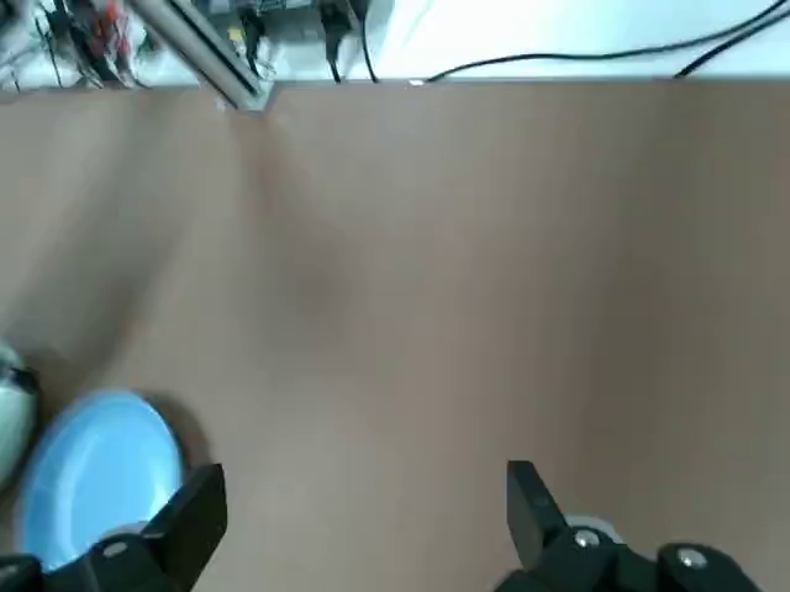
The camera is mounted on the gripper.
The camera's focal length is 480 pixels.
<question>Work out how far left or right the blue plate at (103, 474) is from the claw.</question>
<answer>Roughly 11.1 inches to the left for the blue plate.</answer>
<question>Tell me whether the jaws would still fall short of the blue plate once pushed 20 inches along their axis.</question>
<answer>no</answer>
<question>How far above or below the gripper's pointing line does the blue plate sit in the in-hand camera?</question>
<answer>Roughly 6.1 inches down.</answer>
